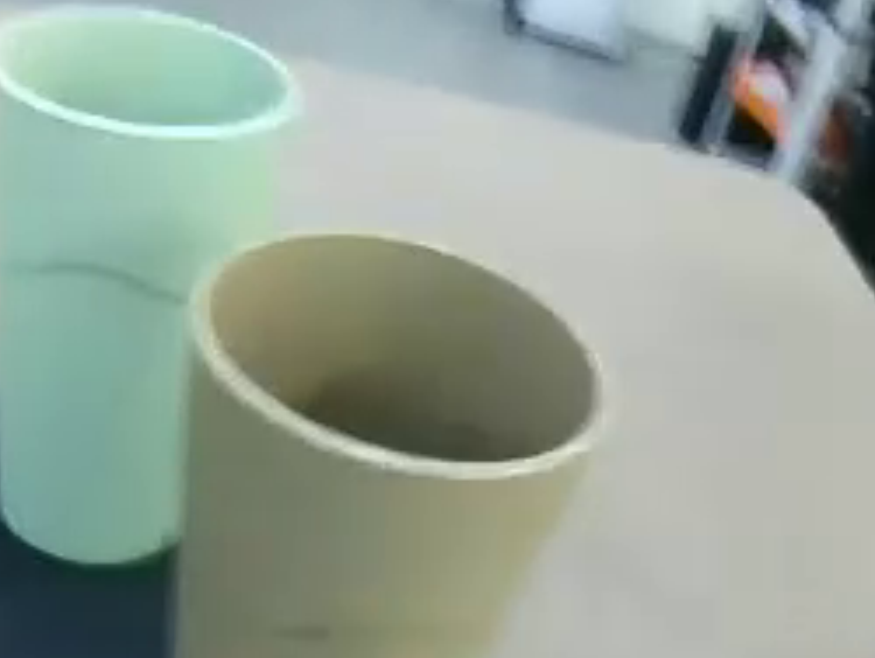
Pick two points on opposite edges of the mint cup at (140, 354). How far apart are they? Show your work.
Physical size ≈ 17.2 cm
Edges: (140, 8), (140, 558)
Apparent size = 558 − 8 = 550 px
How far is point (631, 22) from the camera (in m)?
3.915
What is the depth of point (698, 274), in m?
0.680
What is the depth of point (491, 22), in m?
3.760
